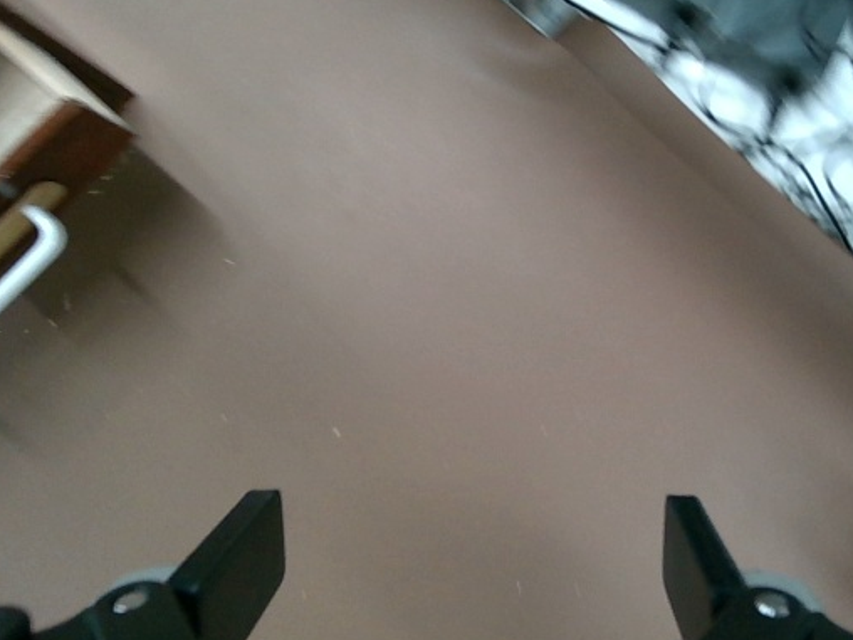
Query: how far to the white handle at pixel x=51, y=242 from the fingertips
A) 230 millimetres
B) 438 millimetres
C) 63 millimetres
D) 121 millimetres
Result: B
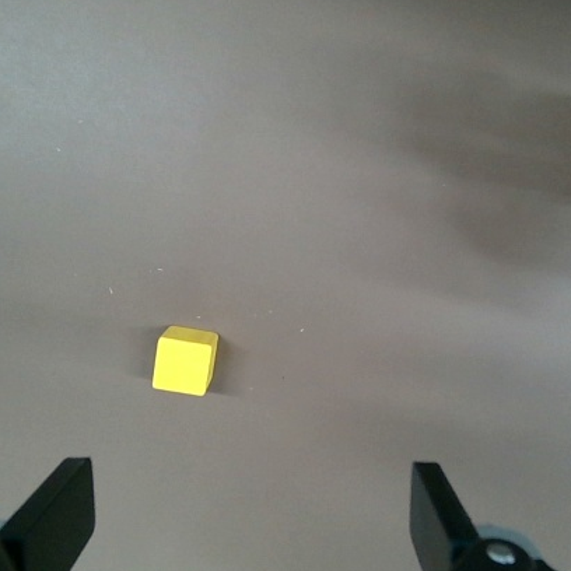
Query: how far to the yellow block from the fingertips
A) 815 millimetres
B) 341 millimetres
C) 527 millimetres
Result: B
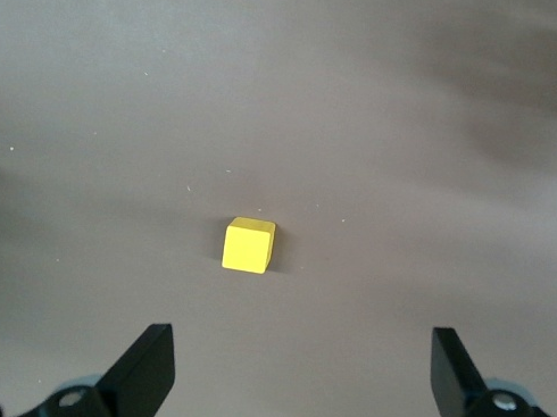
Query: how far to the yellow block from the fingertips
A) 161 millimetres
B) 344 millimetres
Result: B
